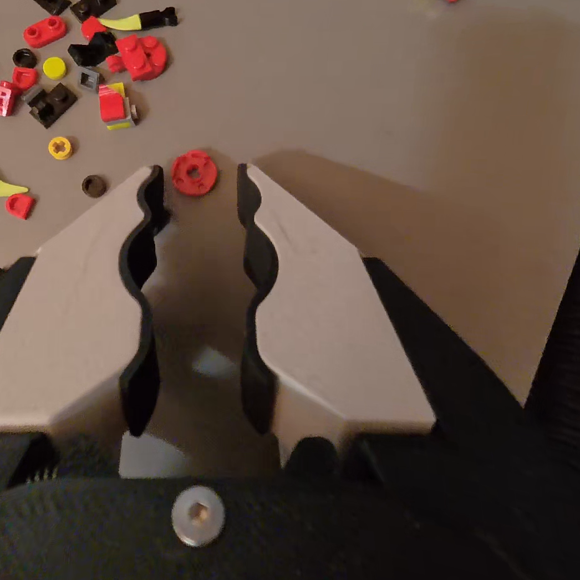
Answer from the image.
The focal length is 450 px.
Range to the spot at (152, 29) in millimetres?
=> 148 mm
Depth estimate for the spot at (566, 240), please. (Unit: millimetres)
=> 179 mm
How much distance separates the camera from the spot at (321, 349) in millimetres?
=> 80 mm
